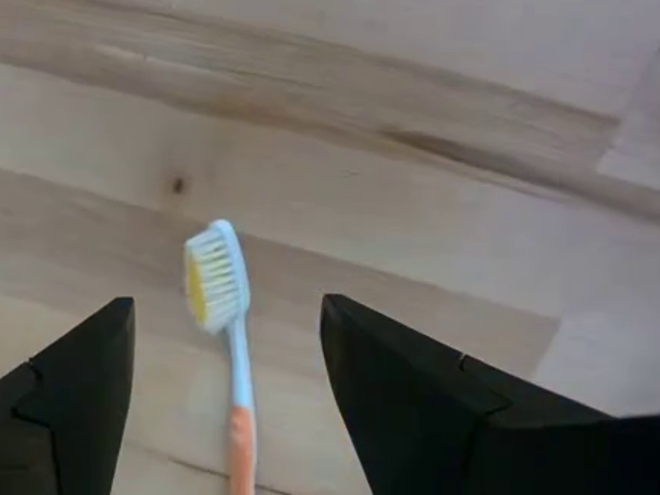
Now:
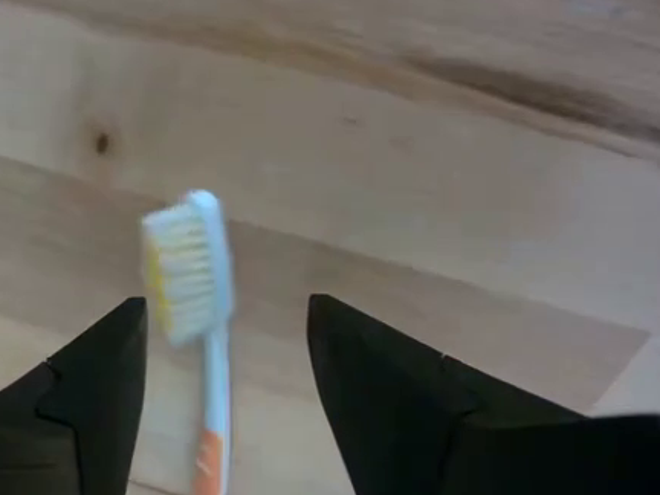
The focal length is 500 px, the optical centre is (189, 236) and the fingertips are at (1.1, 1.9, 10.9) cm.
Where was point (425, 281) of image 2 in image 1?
[402, 283]
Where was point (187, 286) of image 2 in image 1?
[215, 288]
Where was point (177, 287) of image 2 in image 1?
[209, 289]
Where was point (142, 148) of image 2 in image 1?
[207, 190]
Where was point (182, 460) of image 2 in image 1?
[219, 439]
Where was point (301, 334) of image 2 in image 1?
[311, 325]
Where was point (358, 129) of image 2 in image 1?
[354, 178]
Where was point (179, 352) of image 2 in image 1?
[216, 342]
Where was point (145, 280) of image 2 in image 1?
[189, 285]
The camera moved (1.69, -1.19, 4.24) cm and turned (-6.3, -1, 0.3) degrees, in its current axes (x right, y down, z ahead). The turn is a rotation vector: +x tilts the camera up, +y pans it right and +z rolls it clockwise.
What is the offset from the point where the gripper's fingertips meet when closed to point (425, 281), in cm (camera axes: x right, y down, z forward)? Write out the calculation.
Same point in image 1: (402, 283)
Lens distortion: small
Corrected for the turn = (402, 283) rotated by (6.3, 1, -0.3) degrees = (412, 227)
Shift in y = 227 - 281 = -54 px
Pixels from centre = 227 - 236 = -9 px
Depth = (focal length * move down - pixels from centre * move ahead) / shift = (500 * (-1.19) - (-9) * 4.24) / (-54) = (-595 - (-38.16)) / (-54) = -556.84 / (-54) = 10.3 cm
Right of the camera = (x - centre x) * depth / focal length = (425 - 189) * 10.3 / 500 = 4.9 cm
Down from the camera = (y - centre y) * depth / focal length = (281 - 236) * 10.3 / 500 = 0.9 cm
Offset = (right, down, depth) - fingertips = (4.9, 0.9, 10.3) - (1.1, 1.9, 10.9) = (3.8, -1.0, -0.6) cm
Would closing now pinch that exact spot? maybe
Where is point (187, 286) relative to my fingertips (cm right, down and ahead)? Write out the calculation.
Same point in image 1: (215, 288)
Lens distortion: small
Corrected for the turn = (215, 288) rotated by (6.3, 1, -0.3) degrees = (224, 233)
Shift in y = 233 - 286 = -53 px
Pixels from centre = 233 - 236 = -3 px
Depth = (focal length * move down - pixels from centre * move ahead) / shift = (500 * (-1.19) - (-3) * 4.24) / (-53) = (-595 - (-12.72)) / (-53) = -582.28 / (-53) = 11.0 cm
Right of the camera = (x - centre x) * depth / focal length = (187 - 189) * 11.0 / 500 = 0.0 cm
Down from the camera = (y - centre y) * depth / focal length = (286 - 236) * 11.0 / 500 = 1.1 cm
Offset = (right, down, depth) - fingertips = (0.0, 1.1, 11.0) - (1.1, 1.9, 10.9) = (-1.1, -0.8, 0.1) cm
Would closing now pinch that exact spot? yes
